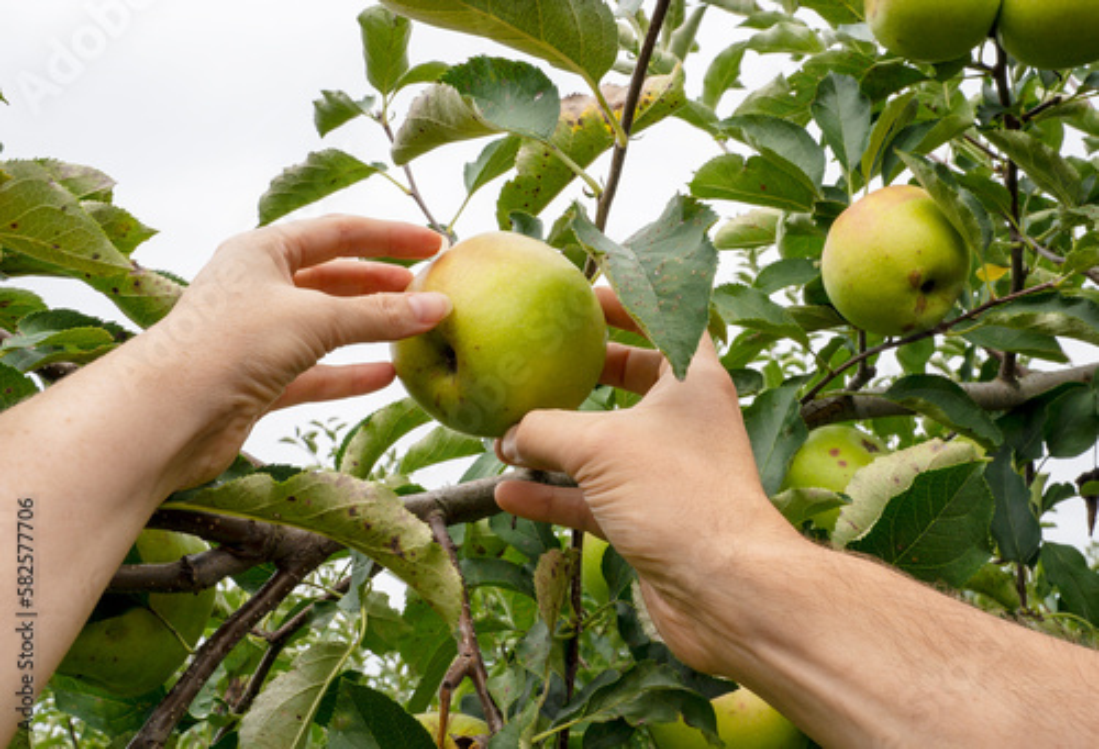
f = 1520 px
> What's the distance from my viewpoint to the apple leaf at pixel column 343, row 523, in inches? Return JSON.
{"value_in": 22.1}
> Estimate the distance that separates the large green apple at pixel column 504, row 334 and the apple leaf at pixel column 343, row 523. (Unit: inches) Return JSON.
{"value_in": 3.6}
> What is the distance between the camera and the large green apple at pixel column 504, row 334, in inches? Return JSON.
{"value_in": 21.8}
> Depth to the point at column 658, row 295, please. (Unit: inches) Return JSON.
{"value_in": 19.6}
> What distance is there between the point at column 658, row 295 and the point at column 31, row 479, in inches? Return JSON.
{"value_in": 8.4}
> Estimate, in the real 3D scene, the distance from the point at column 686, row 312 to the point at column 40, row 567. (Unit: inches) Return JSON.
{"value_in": 8.9}
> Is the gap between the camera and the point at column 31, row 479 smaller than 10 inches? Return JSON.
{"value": false}
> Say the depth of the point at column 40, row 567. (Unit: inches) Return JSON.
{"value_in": 19.4}
